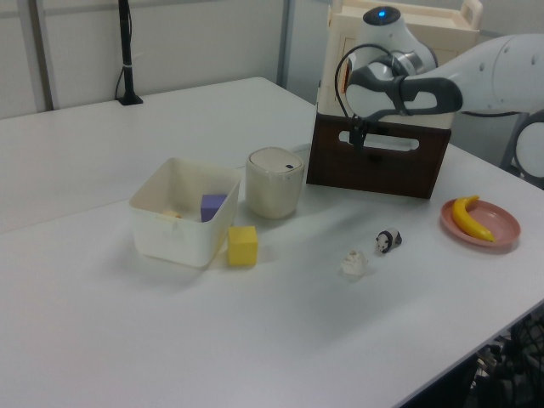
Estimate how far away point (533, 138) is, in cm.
62.8
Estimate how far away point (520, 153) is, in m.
0.652
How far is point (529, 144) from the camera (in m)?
0.632
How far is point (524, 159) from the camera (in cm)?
64.6
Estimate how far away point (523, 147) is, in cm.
64.4
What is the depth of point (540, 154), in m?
0.620
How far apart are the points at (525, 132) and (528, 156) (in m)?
0.032
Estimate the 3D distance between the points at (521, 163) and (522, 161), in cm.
0.5
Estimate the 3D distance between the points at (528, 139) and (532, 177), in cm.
4.9
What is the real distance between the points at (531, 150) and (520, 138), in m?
0.028
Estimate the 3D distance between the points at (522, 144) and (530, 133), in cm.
1.9
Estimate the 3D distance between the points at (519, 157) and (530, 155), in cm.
2.5
